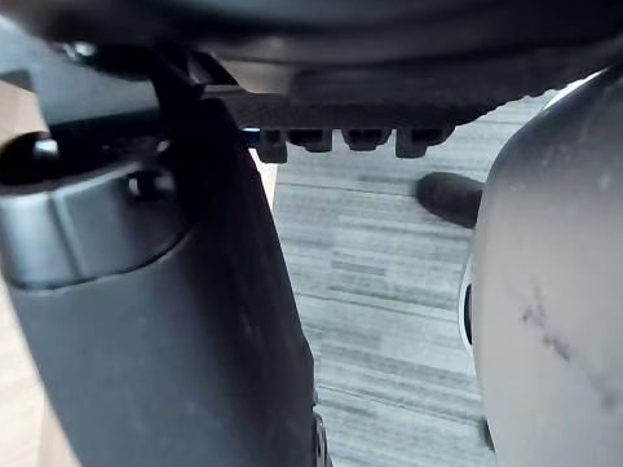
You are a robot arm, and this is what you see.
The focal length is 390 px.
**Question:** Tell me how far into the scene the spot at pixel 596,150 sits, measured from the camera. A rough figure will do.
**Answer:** 6 centimeters from the camera.

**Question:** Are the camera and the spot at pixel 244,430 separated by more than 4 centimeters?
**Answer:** Yes.

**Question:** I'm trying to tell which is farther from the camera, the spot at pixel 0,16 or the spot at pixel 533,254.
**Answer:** The spot at pixel 533,254 is further away.

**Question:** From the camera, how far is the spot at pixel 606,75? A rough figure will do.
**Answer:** Maybe 6 centimeters.

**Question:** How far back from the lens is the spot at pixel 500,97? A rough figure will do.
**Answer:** About 7 centimeters.

